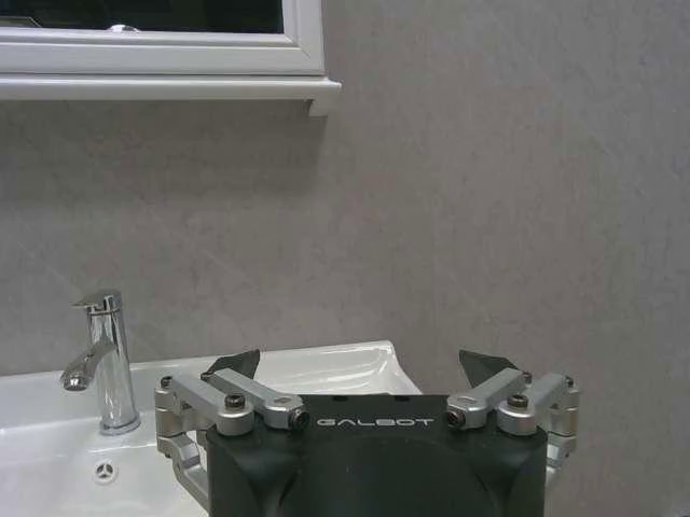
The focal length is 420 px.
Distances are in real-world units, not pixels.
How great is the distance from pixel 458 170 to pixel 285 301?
355mm

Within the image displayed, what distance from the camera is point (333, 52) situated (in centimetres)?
64.5

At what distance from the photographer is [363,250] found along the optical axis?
26.78 inches

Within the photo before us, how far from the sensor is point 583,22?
713mm

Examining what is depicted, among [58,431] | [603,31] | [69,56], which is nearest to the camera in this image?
[69,56]

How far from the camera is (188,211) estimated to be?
0.630 meters

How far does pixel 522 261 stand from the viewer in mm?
729

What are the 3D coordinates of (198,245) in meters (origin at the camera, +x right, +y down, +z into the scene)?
(-0.213, -0.026, 0.636)

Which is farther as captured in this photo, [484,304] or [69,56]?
[484,304]

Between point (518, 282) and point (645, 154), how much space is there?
335 millimetres

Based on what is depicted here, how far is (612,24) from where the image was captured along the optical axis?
722 mm

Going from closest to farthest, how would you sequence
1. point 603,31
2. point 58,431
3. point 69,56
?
point 69,56
point 58,431
point 603,31

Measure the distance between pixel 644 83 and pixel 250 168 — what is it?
706mm

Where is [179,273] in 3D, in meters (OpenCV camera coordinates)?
(-0.242, 0.017, 0.635)

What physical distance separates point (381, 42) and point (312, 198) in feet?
0.880

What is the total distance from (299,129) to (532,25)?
432mm

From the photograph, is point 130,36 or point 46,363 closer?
point 130,36

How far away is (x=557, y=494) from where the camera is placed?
78.6cm

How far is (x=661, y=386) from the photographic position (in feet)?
2.619

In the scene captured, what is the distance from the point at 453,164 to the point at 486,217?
10.7 cm

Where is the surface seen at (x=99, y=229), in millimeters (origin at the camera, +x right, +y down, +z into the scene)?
(-351, -47, 611)

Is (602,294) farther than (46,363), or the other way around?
(602,294)

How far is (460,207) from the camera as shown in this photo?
702 mm
